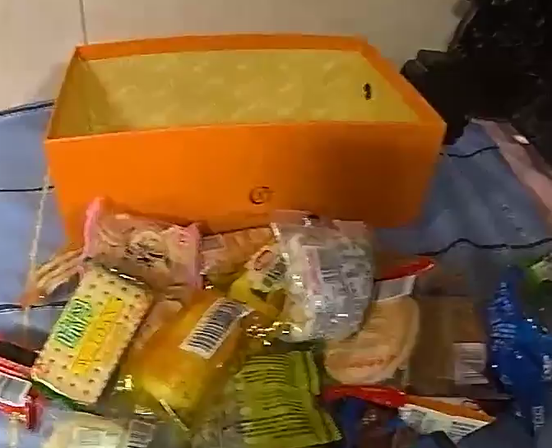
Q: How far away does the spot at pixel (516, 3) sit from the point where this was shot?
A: 532 millimetres.
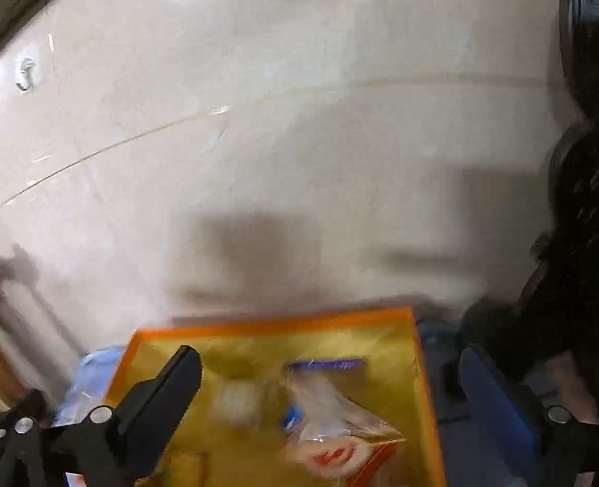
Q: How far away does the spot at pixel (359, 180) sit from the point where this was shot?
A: 299 millimetres.
